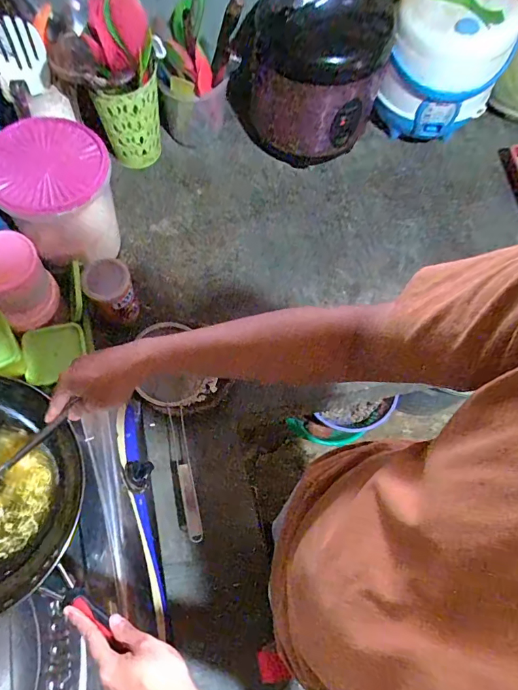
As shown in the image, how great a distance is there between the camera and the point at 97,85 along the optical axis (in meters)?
0.842

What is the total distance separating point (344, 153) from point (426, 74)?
0.623 ft

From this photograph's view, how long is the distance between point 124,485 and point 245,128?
0.810 metres

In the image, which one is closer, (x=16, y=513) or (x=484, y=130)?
(x=16, y=513)

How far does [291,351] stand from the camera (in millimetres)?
431

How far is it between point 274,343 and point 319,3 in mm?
705

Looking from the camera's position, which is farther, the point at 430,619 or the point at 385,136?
the point at 385,136

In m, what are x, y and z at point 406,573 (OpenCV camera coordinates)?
(0.104, 0.164, 0.301)

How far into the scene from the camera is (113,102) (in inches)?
34.46

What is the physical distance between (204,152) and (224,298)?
37.4cm

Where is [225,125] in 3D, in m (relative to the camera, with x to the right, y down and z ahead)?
(-0.081, -0.456, 1.018)

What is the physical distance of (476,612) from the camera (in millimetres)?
247

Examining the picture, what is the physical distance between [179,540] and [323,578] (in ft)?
1.217

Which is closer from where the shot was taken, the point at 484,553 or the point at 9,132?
the point at 484,553

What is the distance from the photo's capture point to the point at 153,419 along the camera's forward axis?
0.755 metres

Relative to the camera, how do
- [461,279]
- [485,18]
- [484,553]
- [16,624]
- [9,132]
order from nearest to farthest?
1. [484,553]
2. [461,279]
3. [16,624]
4. [9,132]
5. [485,18]

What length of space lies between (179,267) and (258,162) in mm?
332

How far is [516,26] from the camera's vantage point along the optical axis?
94.0 centimetres

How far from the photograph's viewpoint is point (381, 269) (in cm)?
94.5

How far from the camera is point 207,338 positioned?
45.2 cm

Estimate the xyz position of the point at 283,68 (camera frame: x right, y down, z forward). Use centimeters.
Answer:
(3.8, -52.7, 96.3)

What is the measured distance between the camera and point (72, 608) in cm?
41.2

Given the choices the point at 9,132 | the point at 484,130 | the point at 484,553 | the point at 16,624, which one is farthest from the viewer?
the point at 484,130
